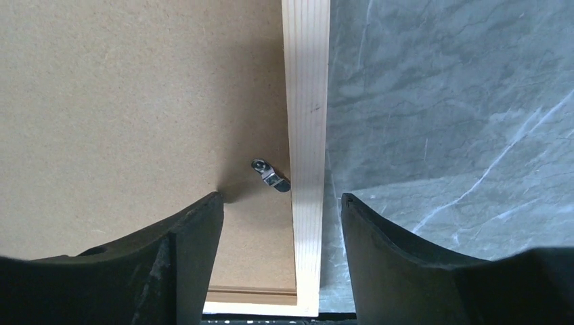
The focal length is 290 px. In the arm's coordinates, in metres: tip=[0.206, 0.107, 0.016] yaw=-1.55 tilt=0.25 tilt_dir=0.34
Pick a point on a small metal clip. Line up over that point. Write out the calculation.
Small metal clip: at (273, 179)
Spot straight below the gripper: (282, 188)
Gap right in the image ~ -0.005 m
Gap up in the image ~ 0.007 m
Image right, in the arm's axes = (cos(yaw), sin(yaw)) = (cos(-1.55), sin(-1.55)) = (0.021, -1.000)
Image up, in the arm's axes = (-sin(yaw), cos(yaw)) = (1.000, 0.021)
Move = gap right * image right + gap up * image up = -0.005 * (0.021, -1.000) + 0.007 * (1.000, 0.021) = (0.007, 0.005) m
New position = tip + move = (0.206, 0.107) + (0.007, 0.005) = (0.213, 0.112) m
Distance to move = sqrt(0.007**2 + 0.005**2) = 0.009 m
Lined up before the move (within 0.02 m)? 0.009 < 0.02, so yes
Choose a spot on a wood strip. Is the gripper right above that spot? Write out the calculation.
Wood strip: at (305, 13)
Spot straight below the gripper: (282, 188)
Gap right in the image ~ 0.011 m
Gap up in the image ~ 0.085 m
Image right, in the arm's axes = (cos(yaw), sin(yaw)) = (cos(-1.55), sin(-1.55)) = (0.021, -1.000)
Image up, in the arm's axes = (-sin(yaw), cos(yaw)) = (1.000, 0.021)
Move = gap right * image right + gap up * image up = 0.011 * (0.021, -1.000) + 0.085 * (1.000, 0.021) = (0.085, -0.009) m
New position = tip + move = (0.206, 0.107) + (0.085, -0.009) = (0.291, 0.098) m
Distance to move = sqrt(0.085**2 + (-0.009)**2) = 0.085 m
Lined up (within 0.02 m)? 0.085 >= 0.02, so no
